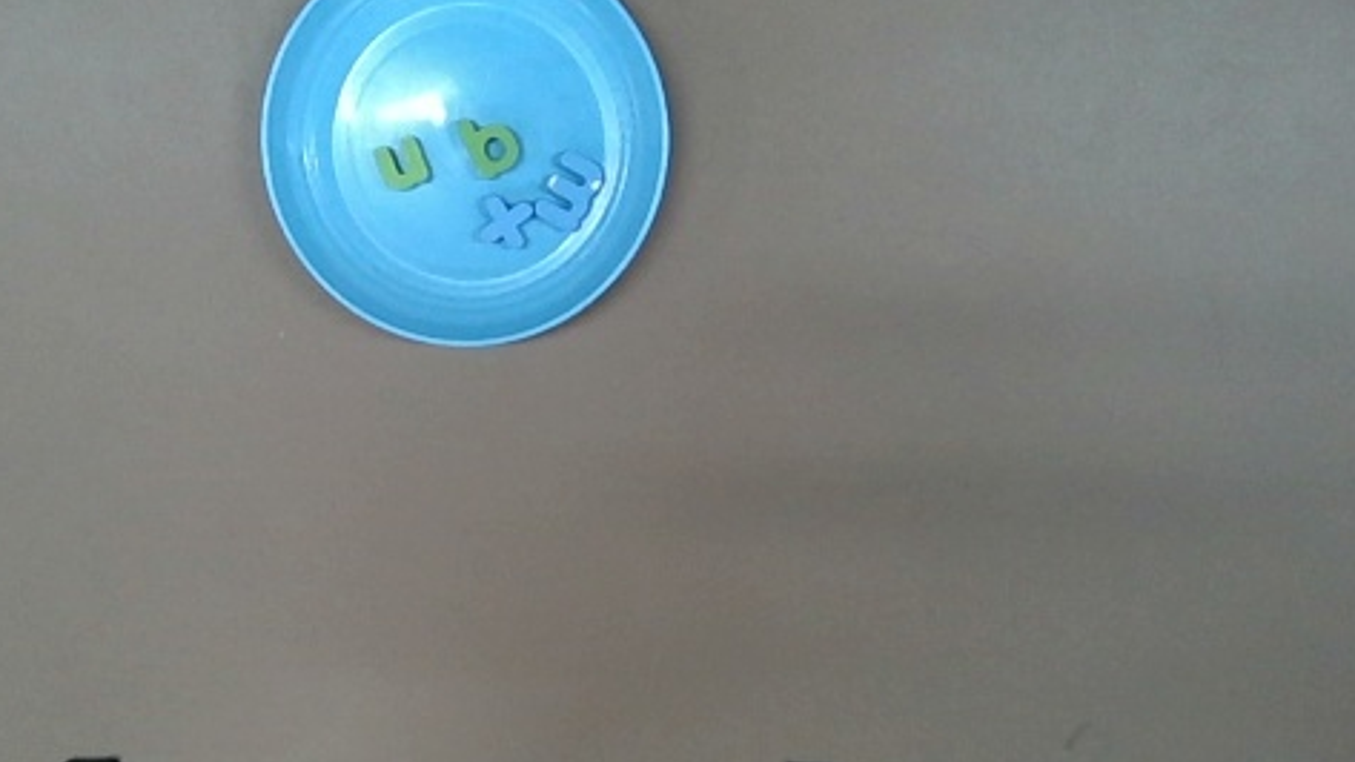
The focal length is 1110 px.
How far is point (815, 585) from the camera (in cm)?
61.1
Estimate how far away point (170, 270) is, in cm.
58.3
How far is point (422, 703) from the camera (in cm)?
63.2
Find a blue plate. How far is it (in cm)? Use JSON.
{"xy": [465, 95], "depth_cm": 55.4}
